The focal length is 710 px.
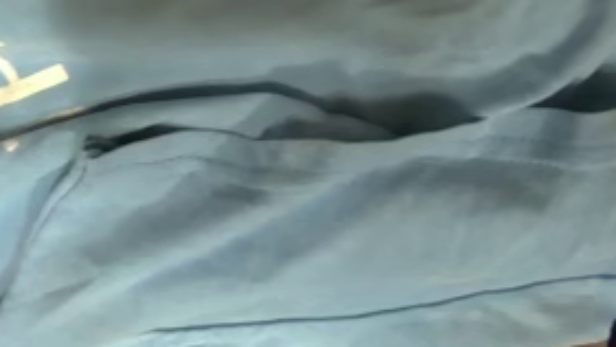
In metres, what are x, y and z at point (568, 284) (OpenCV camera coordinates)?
(0.087, 0.036, 0.248)

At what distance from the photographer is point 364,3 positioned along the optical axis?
0.584ft

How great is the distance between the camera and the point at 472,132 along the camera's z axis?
0.208 m

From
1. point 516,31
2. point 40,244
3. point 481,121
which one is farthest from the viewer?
point 40,244

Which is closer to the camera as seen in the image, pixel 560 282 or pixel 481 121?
pixel 481 121

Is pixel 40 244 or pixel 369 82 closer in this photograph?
pixel 369 82

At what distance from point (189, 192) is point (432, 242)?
7.5 cm

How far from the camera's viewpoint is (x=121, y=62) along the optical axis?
18.9 cm

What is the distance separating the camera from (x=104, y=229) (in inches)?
8.77

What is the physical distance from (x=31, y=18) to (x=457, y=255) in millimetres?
143

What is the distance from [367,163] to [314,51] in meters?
0.040

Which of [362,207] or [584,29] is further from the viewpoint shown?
[362,207]

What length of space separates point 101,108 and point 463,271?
0.403 ft

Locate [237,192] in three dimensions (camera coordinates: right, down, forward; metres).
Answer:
(-0.021, 0.005, 0.215)

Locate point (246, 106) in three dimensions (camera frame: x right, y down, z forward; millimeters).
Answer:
(-18, -19, 203)

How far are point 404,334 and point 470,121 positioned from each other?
0.304 ft

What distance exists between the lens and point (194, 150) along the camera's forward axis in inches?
8.26

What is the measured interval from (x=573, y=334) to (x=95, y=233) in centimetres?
17.1

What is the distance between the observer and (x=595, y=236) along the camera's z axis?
225 mm

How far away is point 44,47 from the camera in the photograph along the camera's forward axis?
0.609ft

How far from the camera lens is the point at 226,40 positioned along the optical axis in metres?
0.183

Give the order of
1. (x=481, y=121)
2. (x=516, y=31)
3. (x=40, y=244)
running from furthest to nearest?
(x=40, y=244) > (x=481, y=121) > (x=516, y=31)

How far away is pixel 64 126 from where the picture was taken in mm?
205
